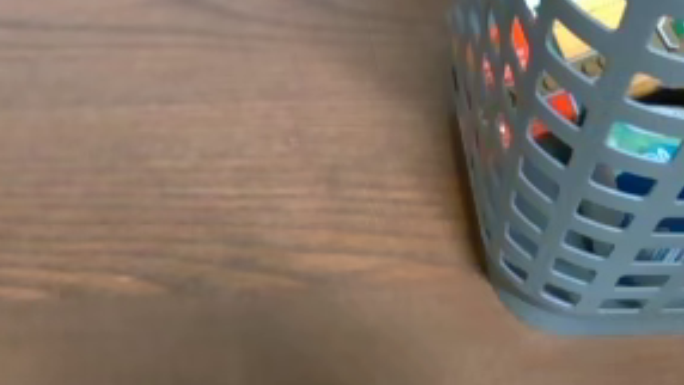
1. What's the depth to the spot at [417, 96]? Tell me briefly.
From the viewpoint of this photo, the spot at [417, 96] is 51.6 cm away.
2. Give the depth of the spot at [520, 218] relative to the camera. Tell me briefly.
The distance from the camera to the spot at [520, 218] is 34.2 cm.
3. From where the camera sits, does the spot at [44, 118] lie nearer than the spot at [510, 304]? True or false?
False.
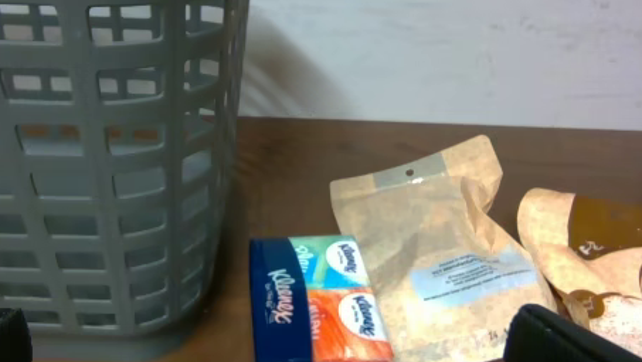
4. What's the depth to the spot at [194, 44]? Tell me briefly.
From the viewpoint of this photo, the spot at [194, 44] is 16.1 cm away.
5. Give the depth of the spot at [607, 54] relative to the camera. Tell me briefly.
The distance from the camera to the spot at [607, 54] is 61.9 cm.
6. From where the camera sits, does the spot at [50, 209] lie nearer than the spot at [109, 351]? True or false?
True.
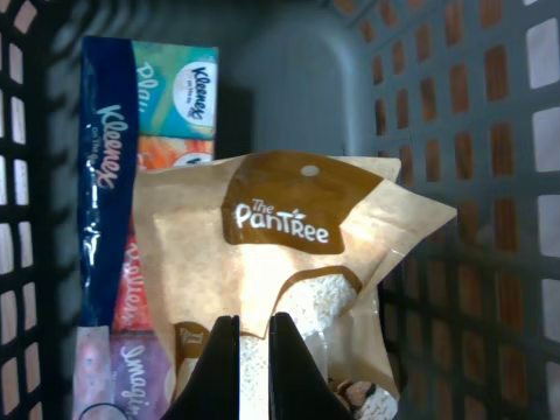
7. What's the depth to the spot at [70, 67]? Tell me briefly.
From the viewpoint of this photo, the spot at [70, 67] is 24.2 cm away.
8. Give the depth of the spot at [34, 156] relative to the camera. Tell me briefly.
The distance from the camera to the spot at [34, 156] is 22.7 cm.
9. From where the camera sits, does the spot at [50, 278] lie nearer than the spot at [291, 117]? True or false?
True.
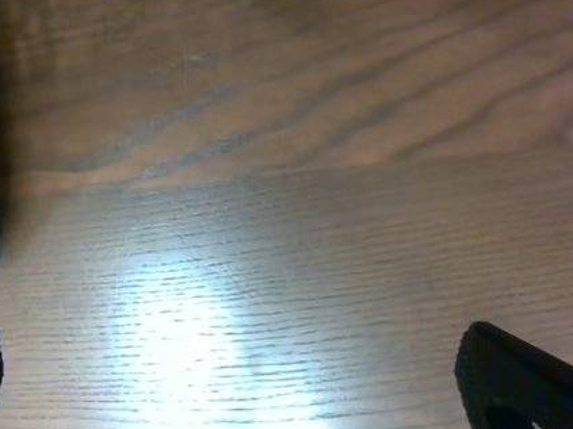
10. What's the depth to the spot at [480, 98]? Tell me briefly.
From the viewpoint of this photo, the spot at [480, 98] is 22.3 cm away.
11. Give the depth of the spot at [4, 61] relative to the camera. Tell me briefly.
The distance from the camera to the spot at [4, 61] is 22.3 cm.
